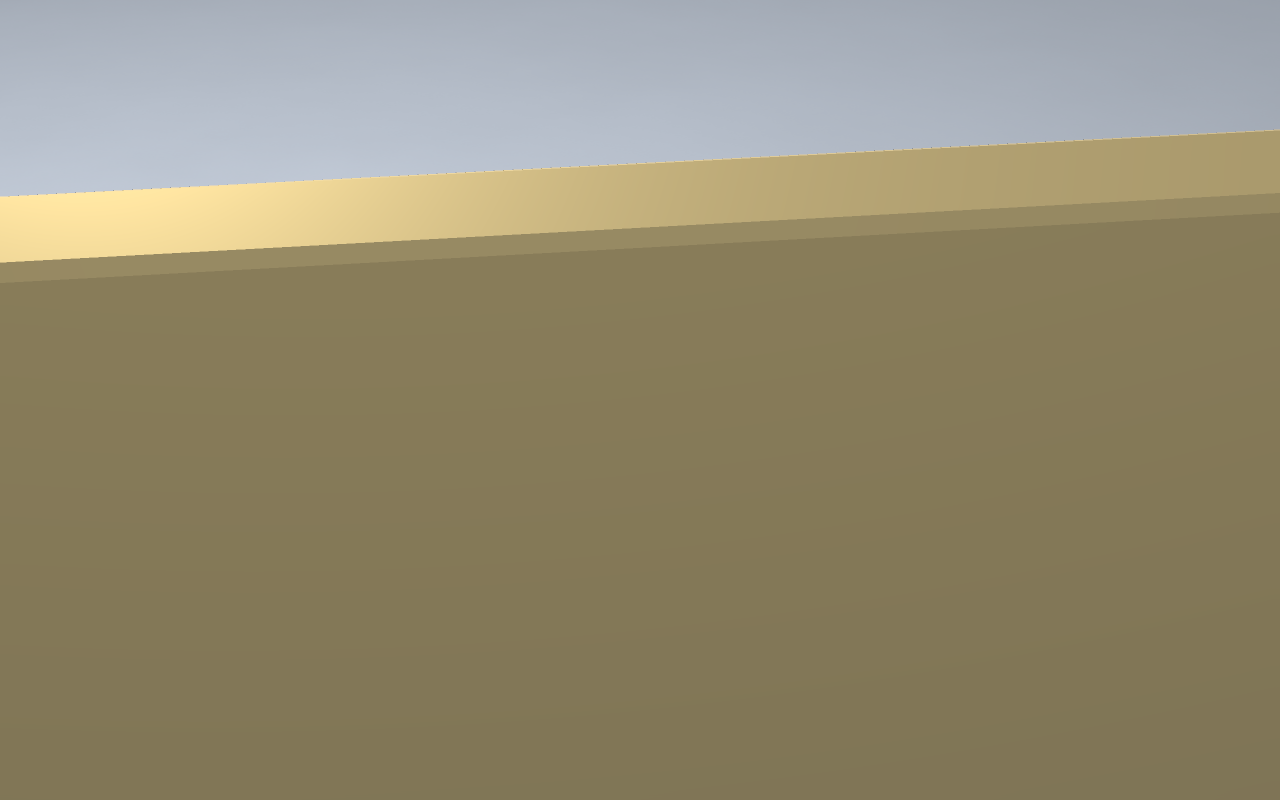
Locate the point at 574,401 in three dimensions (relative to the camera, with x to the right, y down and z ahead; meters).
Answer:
(-0.005, 0.000, 0.180)

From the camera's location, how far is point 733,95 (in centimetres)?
79.1

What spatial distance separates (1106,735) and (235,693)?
0.278ft

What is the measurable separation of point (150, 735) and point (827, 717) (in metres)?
0.063

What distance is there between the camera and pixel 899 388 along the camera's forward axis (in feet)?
0.599

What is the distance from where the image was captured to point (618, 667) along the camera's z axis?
21.3 centimetres

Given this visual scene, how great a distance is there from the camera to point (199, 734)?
216 millimetres

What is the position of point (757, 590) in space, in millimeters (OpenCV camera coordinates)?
(10, 16, 205)

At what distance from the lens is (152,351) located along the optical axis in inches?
6.73

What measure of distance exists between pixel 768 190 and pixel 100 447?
55 millimetres

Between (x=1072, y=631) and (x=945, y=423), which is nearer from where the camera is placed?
(x=945, y=423)

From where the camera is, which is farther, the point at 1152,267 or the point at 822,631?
the point at 822,631

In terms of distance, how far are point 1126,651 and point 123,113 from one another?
2.038ft

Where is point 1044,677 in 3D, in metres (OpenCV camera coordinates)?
(0.038, 0.026, 0.221)

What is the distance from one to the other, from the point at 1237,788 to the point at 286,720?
0.323 feet

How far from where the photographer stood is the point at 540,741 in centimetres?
22.3

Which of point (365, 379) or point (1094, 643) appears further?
point (1094, 643)

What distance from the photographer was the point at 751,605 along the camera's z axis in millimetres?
207

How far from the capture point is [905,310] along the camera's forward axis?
0.175 meters

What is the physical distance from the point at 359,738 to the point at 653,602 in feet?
0.111

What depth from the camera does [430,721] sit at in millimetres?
218
